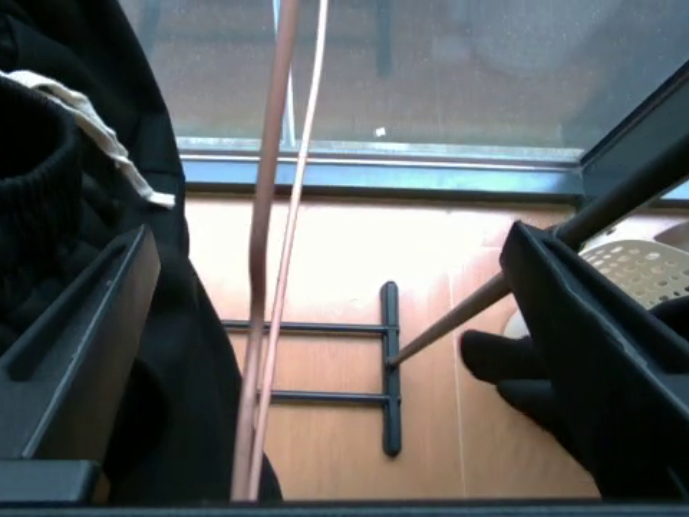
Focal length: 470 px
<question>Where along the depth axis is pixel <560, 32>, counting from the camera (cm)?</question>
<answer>Around 89.0 centimeters.</answer>
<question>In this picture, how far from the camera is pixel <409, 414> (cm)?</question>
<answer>It's roughly 114.3 centimeters from the lens.</answer>
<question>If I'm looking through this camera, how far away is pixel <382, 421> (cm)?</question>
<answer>It's roughly 112.6 centimeters from the lens.</answer>
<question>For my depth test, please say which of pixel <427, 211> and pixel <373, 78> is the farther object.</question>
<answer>Pixel <427, 211> lies farther out.</answer>
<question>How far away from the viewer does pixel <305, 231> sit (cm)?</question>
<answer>Depth: 127.7 centimeters.</answer>
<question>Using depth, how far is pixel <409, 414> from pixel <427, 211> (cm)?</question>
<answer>My estimate is 54.3 centimeters.</answer>
